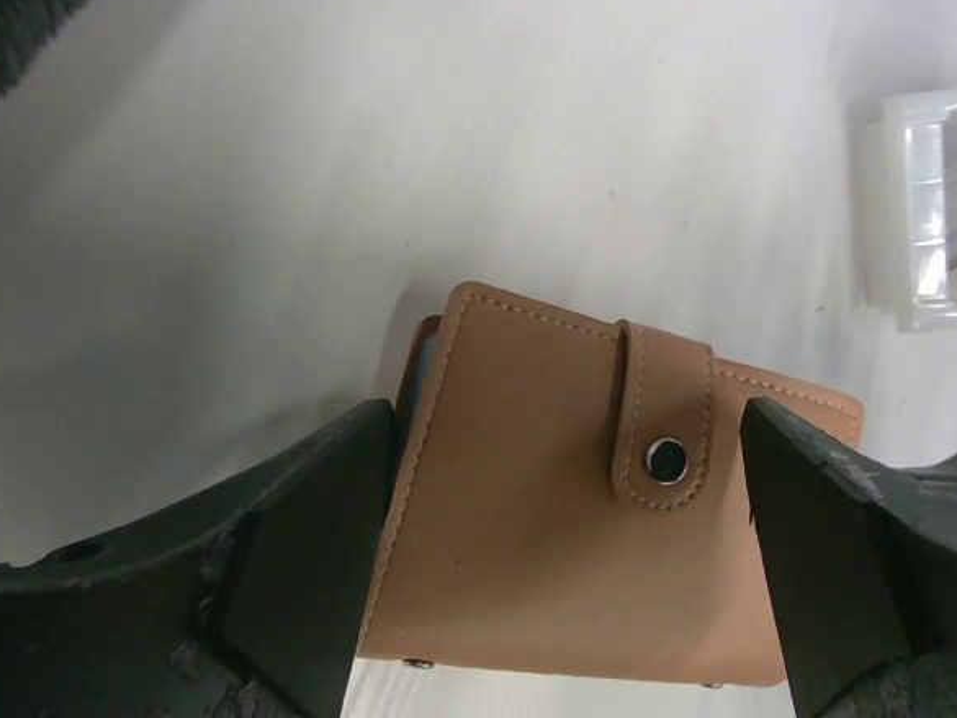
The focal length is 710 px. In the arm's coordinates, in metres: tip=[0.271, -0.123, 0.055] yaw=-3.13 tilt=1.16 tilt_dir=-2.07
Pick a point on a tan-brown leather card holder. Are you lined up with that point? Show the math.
Tan-brown leather card holder: at (568, 566)
Where the gripper would land, going straight down: (567, 415)
Offset right in the picture ≈ 0.002 m
Offset up in the picture ≈ -0.032 m
Picture right, in the arm's axes = (cos(yaw), sin(yaw)) = (cos(-3.13), sin(-3.13)) = (-1.000, -0.012)
Picture up, in the arm's axes = (-sin(yaw), cos(yaw)) = (0.012, -1.000)
Move = offset right × picture right + offset up × picture up = 0.002 × (-1.000, -0.012) + (-0.032) × (0.012, -1.000) = (-0.002, 0.032) m
Target = tip + move = (0.271, -0.123) + (-0.002, 0.032) = (0.269, -0.091) m
Length of the move = √((-0.002)² + 0.032²) = 0.032 m
Lined up (within 0.02 m)? 0.032 ≥ 0.02, so no
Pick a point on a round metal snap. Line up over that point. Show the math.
Round metal snap: at (664, 460)
Where the gripper would land, going straight down: (567, 415)
Offset right in the picture ≈ 0.019 m
Offset up in the picture ≈ -0.010 m
Picture right, in the arm's axes = (cos(yaw), sin(yaw)) = (cos(-3.13), sin(-3.13)) = (-1.000, -0.012)
Picture up, in the arm's axes = (-sin(yaw), cos(yaw)) = (0.012, -1.000)
Move = offset right × picture right + offset up × picture up = 0.019 × (-1.000, -0.012) + (-0.010) × (0.012, -1.000) = (-0.019, 0.010) m
Target = tip + move = (0.271, -0.123) + (-0.019, 0.010) = (0.252, -0.113) m
Length of the move = √((-0.019)² + 0.010²) = 0.021 m
Lined up to begin with (within 0.02 m)? 0.021 ≥ 0.02, so no
